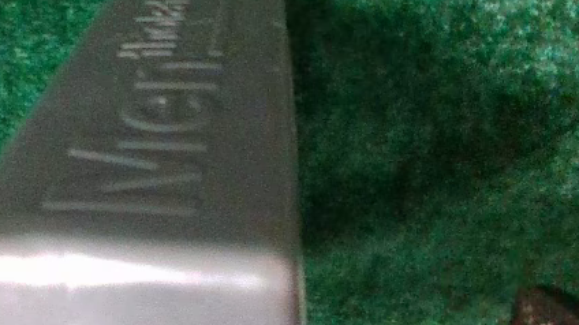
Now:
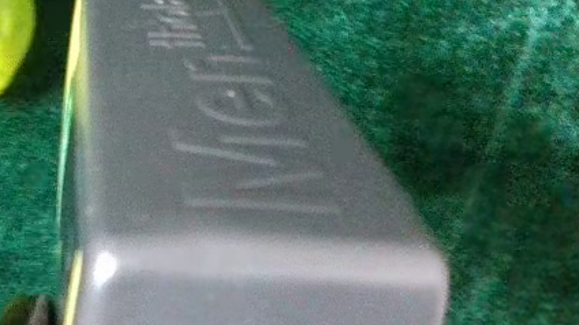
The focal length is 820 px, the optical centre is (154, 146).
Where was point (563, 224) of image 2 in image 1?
[401, 292]
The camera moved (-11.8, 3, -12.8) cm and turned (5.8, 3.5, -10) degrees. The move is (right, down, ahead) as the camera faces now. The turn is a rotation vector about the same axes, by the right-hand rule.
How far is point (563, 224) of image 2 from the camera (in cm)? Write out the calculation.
Same point in image 1: (401, 292)
Lens distortion: small
Corrected for the turn = (401, 292) rotated by (-5.8, -3.5, 10) degrees = (317, 413)
Shift in x = 317 − 563 = -246 px
Pixels from centre = 317 − 154 = 163 px
Depth = (focal length × move right − pixels from centre × move ahead) ÷ shift = (820 × (-11.8) − 163 × (-12.8)) ÷ (-246) = (-9676 − (-2086.4)) ÷ (-246) = -7589.6 ÷ (-246) = 30.9 cm
